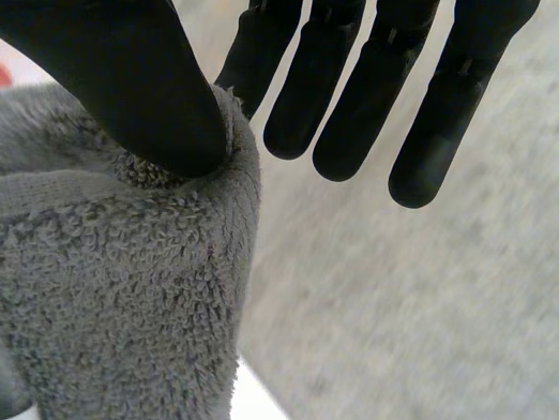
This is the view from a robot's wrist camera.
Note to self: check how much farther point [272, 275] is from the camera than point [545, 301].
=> approx. 5.6 inches
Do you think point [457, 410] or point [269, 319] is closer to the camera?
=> point [457, 410]
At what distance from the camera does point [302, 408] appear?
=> approx. 25.5 inches
